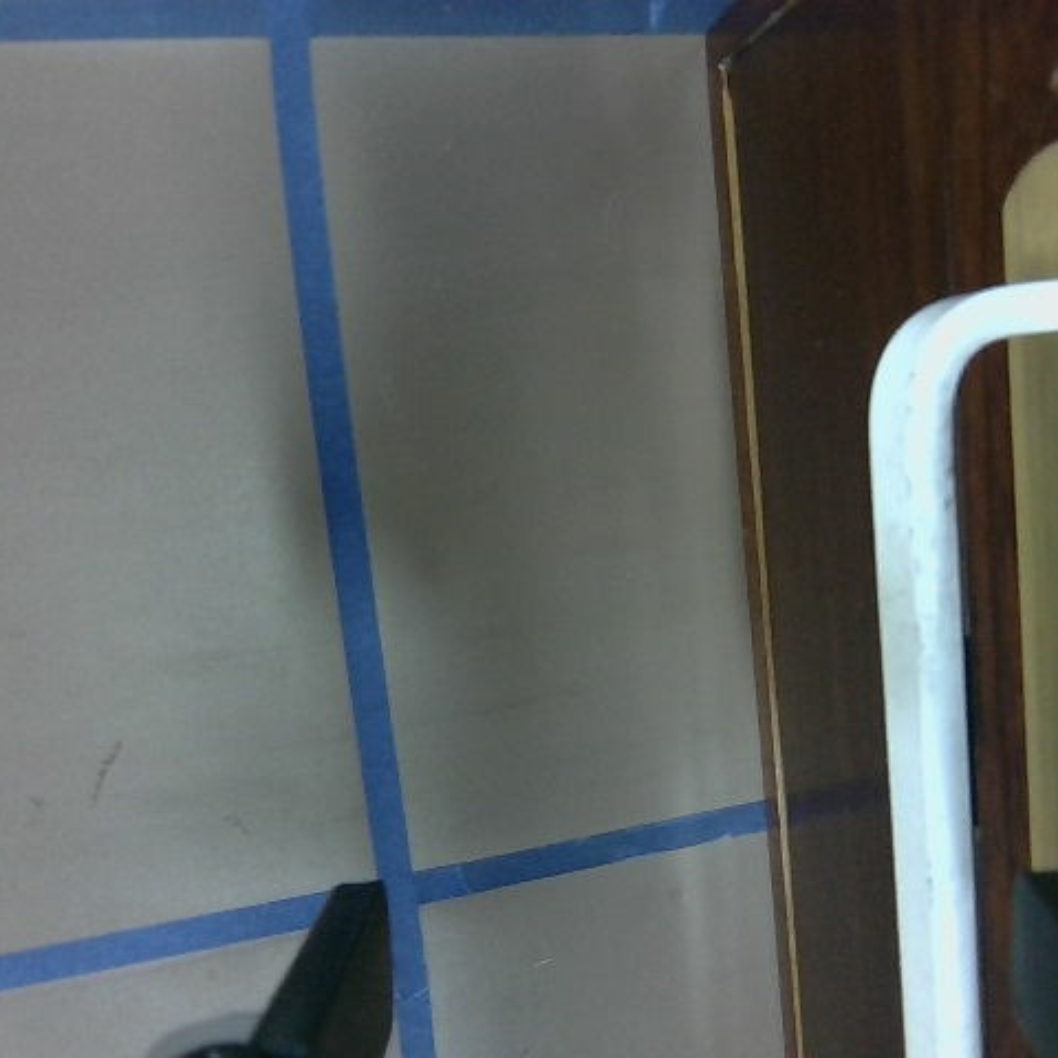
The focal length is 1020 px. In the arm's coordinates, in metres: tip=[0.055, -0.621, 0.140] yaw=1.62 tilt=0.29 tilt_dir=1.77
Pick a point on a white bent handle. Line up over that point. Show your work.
White bent handle: pixel (933, 347)
Going straight down, the gripper lands at: (520, 695)
Gap right in the image ≈ 0.034 m
Gap up in the image ≈ 0.085 m
Image right, in the arm's axes = (cos(yaw), sin(yaw)) = (cos(1.62), sin(1.62)) = (-0.049, 0.999)
Image up, in the arm's axes = (-sin(yaw), cos(yaw)) = (-0.999, -0.049)
Move = gap right * image right + gap up * image up = 0.034 * (-0.049, 0.999) + 0.085 * (-0.999, -0.049) = (-0.087, 0.030) m
New position = tip + move = (0.055, -0.621) + (-0.087, 0.030) = (-0.032, -0.591) m
Distance to move = sqrt((-0.087)^2 + 0.030^2) = 0.092 m
Lined up before moving (within 0.02 m)? 0.092 >= 0.02, so no
